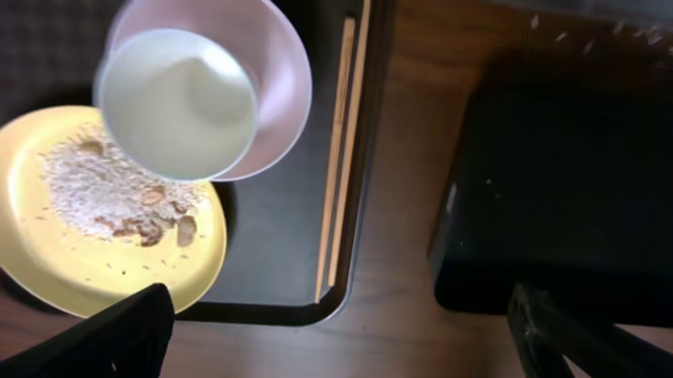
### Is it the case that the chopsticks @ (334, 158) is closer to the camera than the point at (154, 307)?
no

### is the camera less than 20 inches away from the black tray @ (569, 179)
yes

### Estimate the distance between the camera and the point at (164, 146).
approximately 7.2 inches

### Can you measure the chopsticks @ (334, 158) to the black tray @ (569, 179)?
approximately 7.9 inches

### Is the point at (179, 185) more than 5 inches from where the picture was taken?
yes

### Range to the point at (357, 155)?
approximately 10.7 inches

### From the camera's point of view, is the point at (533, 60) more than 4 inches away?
yes

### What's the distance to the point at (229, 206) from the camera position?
approximately 11.1 inches

